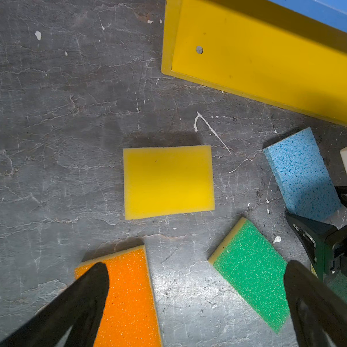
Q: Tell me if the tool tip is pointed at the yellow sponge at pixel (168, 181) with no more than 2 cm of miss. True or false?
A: False.
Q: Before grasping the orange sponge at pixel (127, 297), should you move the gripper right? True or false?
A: False.
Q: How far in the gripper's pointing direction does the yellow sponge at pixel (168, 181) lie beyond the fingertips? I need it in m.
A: About 0.122 m.
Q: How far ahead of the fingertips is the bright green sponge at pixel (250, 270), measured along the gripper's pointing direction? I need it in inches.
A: About 3.7 in.
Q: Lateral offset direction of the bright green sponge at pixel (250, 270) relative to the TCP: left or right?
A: Right.
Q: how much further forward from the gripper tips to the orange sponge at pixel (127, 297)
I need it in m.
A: About 0.063 m.
